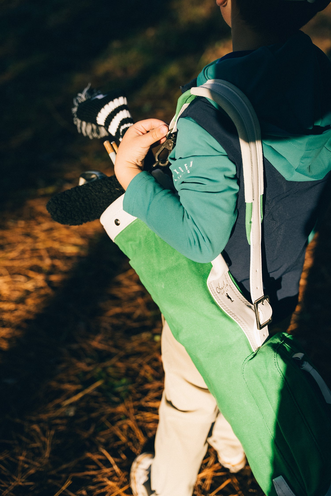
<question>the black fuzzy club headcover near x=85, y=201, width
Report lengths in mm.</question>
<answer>63 mm</answer>
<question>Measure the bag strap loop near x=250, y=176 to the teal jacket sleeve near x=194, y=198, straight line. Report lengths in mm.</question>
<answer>86 mm</answer>
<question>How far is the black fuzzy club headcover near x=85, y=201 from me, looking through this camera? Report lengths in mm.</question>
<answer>750 mm</answer>
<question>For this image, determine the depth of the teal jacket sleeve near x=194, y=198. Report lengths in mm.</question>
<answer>613 mm</answer>
